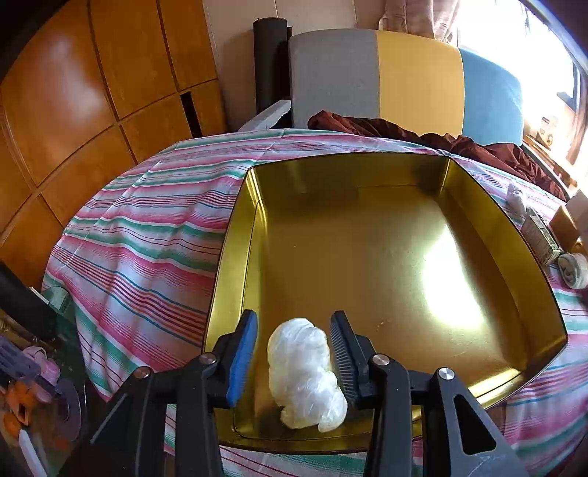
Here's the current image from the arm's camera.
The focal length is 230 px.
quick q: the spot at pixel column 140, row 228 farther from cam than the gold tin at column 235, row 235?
yes
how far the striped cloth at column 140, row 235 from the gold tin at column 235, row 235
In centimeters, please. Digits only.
20.7
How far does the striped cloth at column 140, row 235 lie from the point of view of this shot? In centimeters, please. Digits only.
28.9
